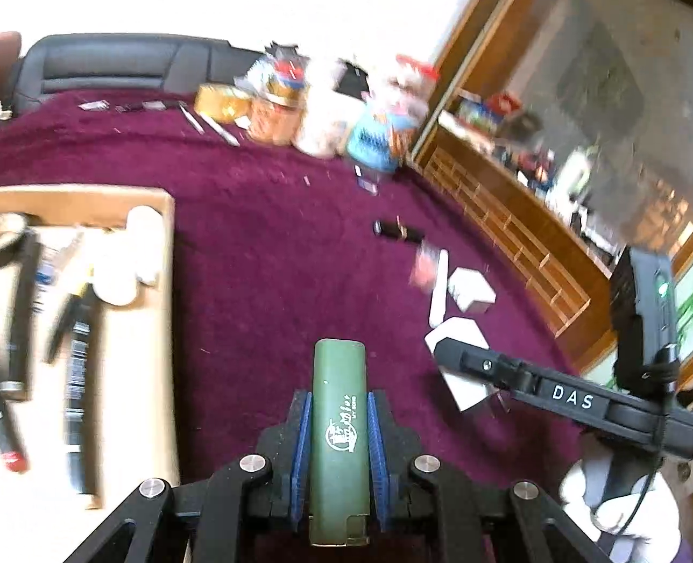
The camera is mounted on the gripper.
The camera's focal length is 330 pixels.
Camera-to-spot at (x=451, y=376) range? 19.8 cm
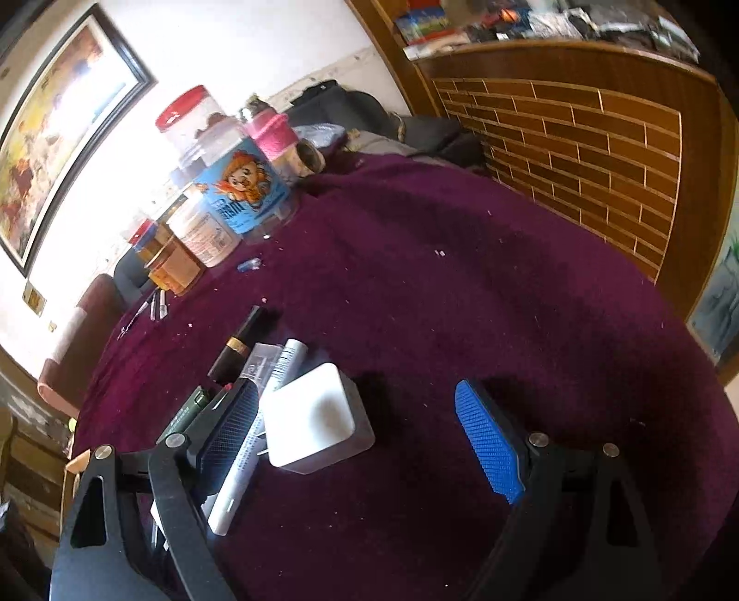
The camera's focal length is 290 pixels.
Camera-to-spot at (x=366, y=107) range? 118.6 cm
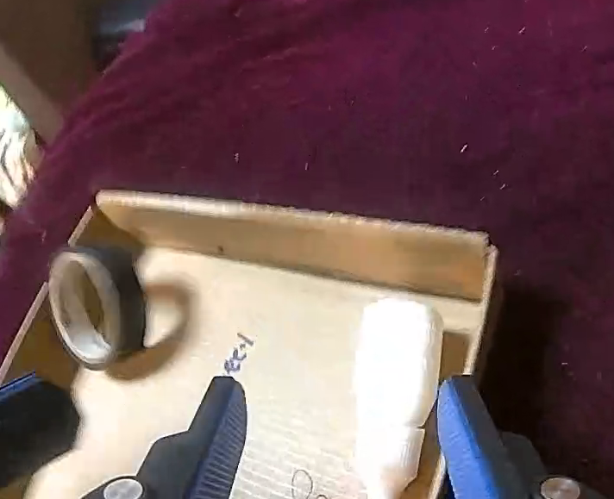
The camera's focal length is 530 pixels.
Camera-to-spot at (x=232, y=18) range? 37.9 cm
